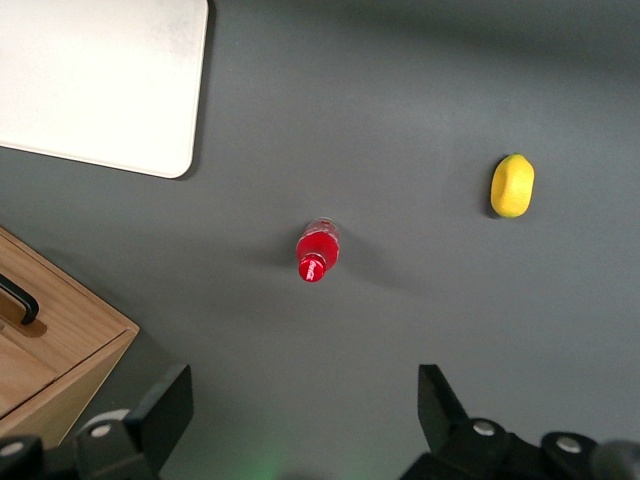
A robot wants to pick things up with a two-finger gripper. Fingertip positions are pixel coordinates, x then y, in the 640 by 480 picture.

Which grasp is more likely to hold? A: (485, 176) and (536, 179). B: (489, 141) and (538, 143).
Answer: A

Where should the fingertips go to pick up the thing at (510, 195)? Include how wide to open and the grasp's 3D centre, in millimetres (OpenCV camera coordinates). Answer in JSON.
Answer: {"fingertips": [[479, 184], [537, 191]], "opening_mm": 80, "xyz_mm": [254, -73, 529]}

